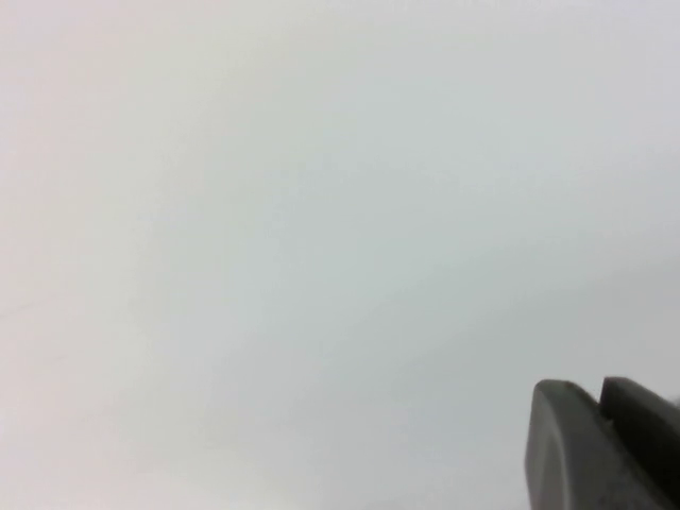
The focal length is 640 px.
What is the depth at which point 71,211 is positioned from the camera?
13.87 inches

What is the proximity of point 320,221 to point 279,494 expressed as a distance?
0.312 meters

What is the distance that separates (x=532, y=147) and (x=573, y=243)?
7.2cm

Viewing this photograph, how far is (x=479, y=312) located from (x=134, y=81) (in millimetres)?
239

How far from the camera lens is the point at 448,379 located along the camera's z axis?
1.469 ft

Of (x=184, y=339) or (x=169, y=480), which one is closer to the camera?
(x=184, y=339)

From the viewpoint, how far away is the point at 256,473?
541 mm

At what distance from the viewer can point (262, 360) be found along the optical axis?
17.33 inches

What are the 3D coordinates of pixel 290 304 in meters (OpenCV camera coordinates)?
(-0.029, 0.025, 0.400)

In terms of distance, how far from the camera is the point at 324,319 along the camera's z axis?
409mm

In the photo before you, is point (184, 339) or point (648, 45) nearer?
point (648, 45)

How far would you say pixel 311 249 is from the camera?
14.43 inches

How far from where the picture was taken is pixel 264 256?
0.372 m

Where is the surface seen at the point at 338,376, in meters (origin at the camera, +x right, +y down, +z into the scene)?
(0.001, 0.079, 0.450)

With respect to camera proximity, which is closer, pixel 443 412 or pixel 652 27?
pixel 652 27

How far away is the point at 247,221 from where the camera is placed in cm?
35.4

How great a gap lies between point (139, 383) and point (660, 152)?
1.179 feet

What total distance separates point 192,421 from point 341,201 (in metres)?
0.242

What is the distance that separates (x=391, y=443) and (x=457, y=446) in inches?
2.04

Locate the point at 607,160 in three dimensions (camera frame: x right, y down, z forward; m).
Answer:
(0.134, -0.052, 0.322)

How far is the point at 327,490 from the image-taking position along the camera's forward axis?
557 mm

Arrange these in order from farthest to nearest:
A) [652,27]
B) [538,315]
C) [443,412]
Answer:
[443,412], [538,315], [652,27]

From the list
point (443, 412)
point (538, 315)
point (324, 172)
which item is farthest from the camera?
point (443, 412)
